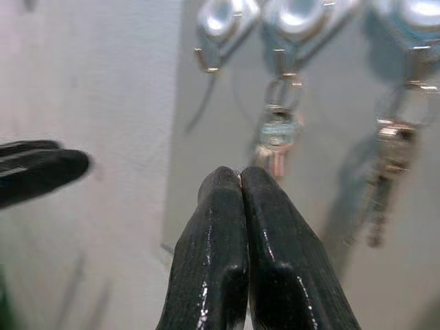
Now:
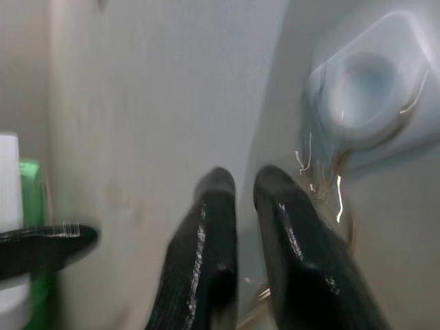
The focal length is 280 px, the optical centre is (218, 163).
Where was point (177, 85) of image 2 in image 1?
[122, 46]
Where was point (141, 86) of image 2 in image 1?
[91, 61]
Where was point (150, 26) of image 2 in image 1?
[92, 14]
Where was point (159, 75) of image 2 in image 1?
[106, 46]
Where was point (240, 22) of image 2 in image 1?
out of view
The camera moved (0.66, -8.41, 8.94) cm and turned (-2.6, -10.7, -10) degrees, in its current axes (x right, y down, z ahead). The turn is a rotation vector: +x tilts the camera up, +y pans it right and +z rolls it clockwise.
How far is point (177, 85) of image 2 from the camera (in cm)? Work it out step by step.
In image 1: (122, 46)
Lens distortion: small
With the camera's turn undone = (122, 46) rotated by (2.6, 10.7, 10) degrees = (198, 25)
Shift in y = 25 - 85 = -60 px
Pixels from centre = 25 - 163 = -138 px
Depth = (focal length × move down - pixels from centre × move ahead) / shift = (280 × (-8.41) - (-138) × 8.94) / (-60) = (-2354.8 - (-1233.72)) / (-60) = -1121.08 / (-60) = 18.7 cm
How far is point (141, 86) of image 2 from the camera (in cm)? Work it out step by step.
In image 1: (91, 61)
Lens distortion: small
With the camera's turn undone = (91, 61) rotated by (2.6, 10.7, 10) degrees = (167, 37)
Shift in y = 37 - 86 = -49 px
Pixels from centre = 37 - 163 = -126 px
Depth = (focal length × move down - pixels from centre × move ahead) / shift = (280 × (-8.41) - (-126) × 8.94) / (-49) = (-2354.8 - (-1126.44)) / (-49) = -1228.36 / (-49) = 25.1 cm
